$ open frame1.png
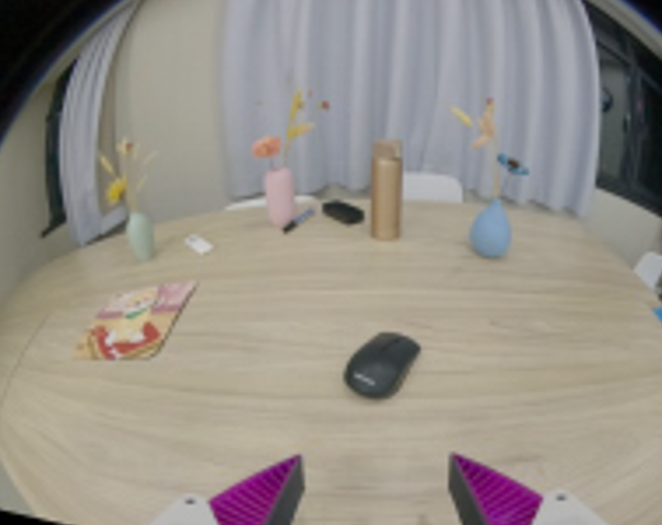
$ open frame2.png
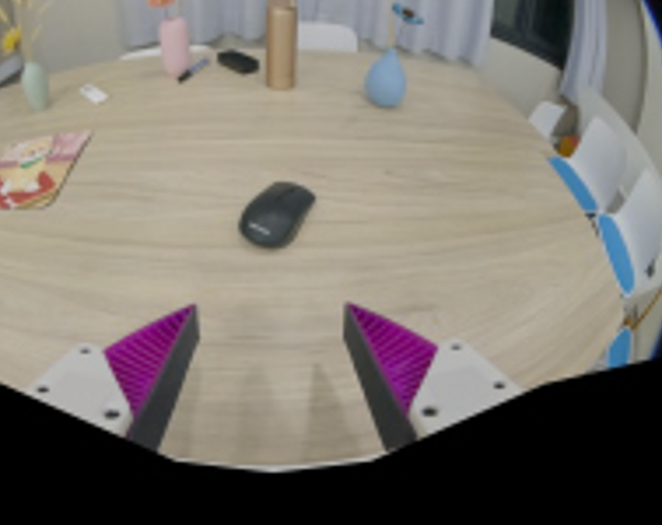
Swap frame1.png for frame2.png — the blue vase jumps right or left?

left

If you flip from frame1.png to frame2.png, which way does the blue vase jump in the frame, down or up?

up

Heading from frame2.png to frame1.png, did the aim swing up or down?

up

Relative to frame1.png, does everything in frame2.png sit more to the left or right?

left

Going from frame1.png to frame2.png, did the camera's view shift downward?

yes

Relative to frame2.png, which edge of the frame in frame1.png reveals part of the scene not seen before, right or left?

left

